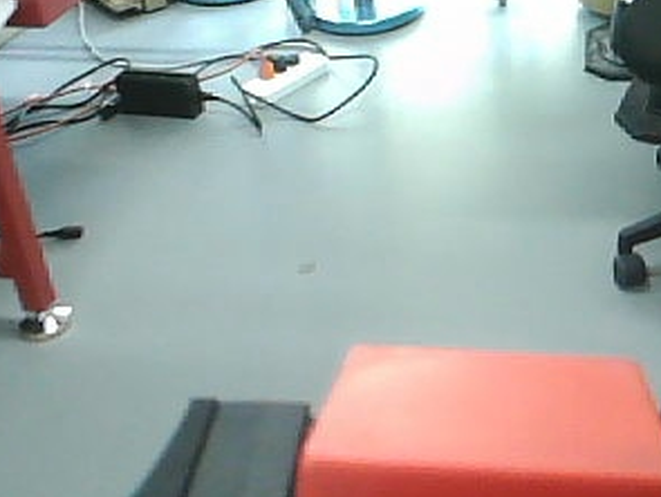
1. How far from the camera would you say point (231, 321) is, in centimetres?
177.1 cm.
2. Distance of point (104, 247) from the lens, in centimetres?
200.3 cm.
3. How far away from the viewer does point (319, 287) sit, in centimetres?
180.8 cm.
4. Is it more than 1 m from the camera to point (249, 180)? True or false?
True.
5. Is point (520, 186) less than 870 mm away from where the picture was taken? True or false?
False.
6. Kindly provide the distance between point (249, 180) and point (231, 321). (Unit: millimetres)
427 mm.
